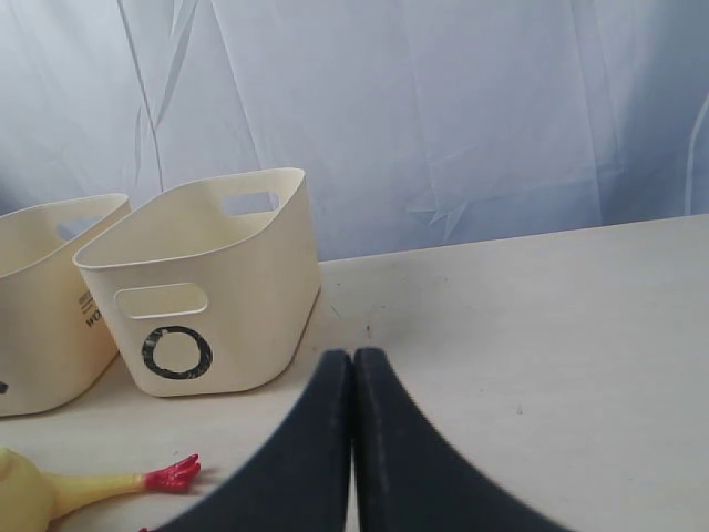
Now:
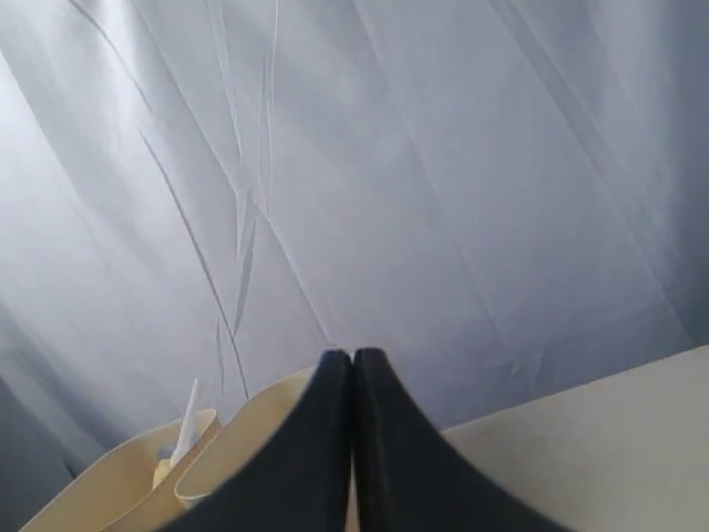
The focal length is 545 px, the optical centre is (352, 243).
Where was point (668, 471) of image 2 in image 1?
[554, 322]
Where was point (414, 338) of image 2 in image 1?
[347, 168]
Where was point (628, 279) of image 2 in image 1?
[567, 151]
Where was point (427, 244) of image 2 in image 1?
[382, 71]
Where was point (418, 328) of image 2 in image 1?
[352, 159]
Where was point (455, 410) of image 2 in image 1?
[370, 244]
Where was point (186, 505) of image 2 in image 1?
[85, 276]
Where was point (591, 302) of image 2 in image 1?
[525, 166]
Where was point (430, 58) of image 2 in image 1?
out of view
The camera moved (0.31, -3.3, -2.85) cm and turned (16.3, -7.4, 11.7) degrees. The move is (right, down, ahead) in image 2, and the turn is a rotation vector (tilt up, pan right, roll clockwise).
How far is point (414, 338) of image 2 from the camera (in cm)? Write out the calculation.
In image 1: (347, 168)
Lens distortion: small
Without the rotation = (347, 168) rotated by (-16.3, 7.4, -11.7) degrees = (418, 319)
Disparity in y = 319 − 338 = -19 px
Pixels from centre = 319 − 243 = 76 px
Depth = (focal length × move down − pixels from centre × move ahead) ÷ disparity = (545 × (-3.3) − 76 × (-2.85)) ÷ (-19) = (-1798.5 − (-216.6)) ÷ (-19) = -1581.9 ÷ (-19) = 83.3 cm
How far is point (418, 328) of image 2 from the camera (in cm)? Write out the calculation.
In image 1: (352, 159)
Lens distortion: small
Without the rotation = (352, 159) rotated by (-16.3, 7.4, -11.7) degrees = (421, 309)
Disparity in y = 309 − 328 = -19 px
Pixels from centre = 309 − 243 = 66 px
Depth = (focal length × move down − pixels from centre × move ahead) ÷ disparity = (545 × (-3.3) − 66 × (-2.85)) ÷ (-19) = (-1798.5 − (-188.1)) ÷ (-19) = -1610.4 ÷ (-19) = 84.8 cm
